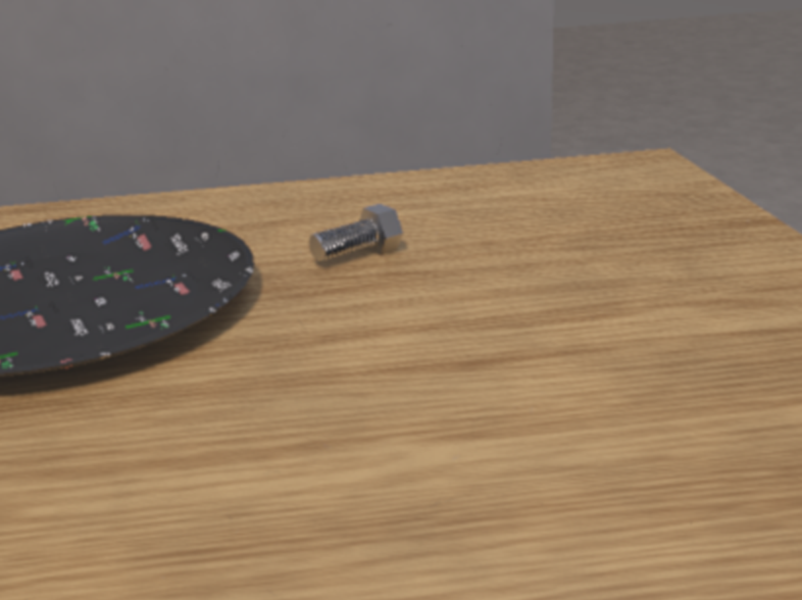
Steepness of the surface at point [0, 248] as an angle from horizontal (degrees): 24 degrees
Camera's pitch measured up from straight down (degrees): 66 degrees
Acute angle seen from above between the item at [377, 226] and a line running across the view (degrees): 36 degrees
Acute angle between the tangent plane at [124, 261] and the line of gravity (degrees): 89 degrees
